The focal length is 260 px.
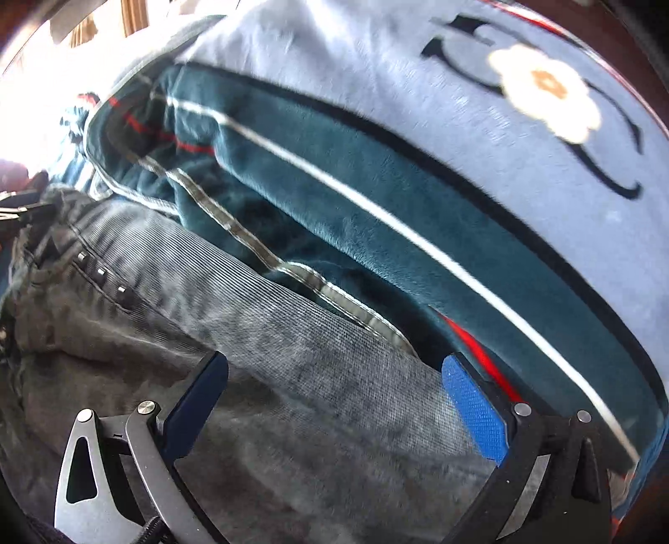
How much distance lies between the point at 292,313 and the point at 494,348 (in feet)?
0.337

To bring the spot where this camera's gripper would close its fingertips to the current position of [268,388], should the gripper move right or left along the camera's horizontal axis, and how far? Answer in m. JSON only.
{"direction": "left", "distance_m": 0.031}

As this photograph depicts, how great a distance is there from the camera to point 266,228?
0.157 meters

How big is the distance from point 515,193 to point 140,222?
0.238 meters

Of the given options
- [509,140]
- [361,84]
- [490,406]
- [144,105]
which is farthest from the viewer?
[144,105]

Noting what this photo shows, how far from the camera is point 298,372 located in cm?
10.7

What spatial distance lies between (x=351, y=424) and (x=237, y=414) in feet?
0.182

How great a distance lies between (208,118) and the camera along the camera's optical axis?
15.7 cm

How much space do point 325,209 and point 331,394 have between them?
0.322ft

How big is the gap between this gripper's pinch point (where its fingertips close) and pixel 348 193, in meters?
0.084

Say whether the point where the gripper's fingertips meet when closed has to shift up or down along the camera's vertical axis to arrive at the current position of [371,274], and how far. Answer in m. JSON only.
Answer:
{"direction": "up", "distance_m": 0.039}

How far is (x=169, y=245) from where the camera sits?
13.5cm

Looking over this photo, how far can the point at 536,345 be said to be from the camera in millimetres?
96

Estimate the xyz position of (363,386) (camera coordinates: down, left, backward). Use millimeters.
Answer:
(46, -14, -104)

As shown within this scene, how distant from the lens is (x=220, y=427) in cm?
10.3

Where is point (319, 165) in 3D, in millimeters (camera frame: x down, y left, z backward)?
(-67, 7, -141)

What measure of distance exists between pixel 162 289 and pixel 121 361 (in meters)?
0.051

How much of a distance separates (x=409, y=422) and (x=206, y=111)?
24.6cm

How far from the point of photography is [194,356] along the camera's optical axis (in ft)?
0.375

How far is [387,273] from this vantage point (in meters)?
0.133

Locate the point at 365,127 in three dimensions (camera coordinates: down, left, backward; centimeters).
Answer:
(-8.8, -1.9, -12.9)

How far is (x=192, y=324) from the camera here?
0.117 m

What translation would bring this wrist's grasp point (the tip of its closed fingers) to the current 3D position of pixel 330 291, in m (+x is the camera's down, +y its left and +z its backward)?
(-0.030, 0.002, -0.012)

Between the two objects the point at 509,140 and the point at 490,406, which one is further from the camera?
the point at 509,140

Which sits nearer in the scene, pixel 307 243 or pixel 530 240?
pixel 530 240

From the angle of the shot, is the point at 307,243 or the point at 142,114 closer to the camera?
the point at 307,243

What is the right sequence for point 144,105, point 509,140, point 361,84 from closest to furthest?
point 509,140 < point 361,84 < point 144,105
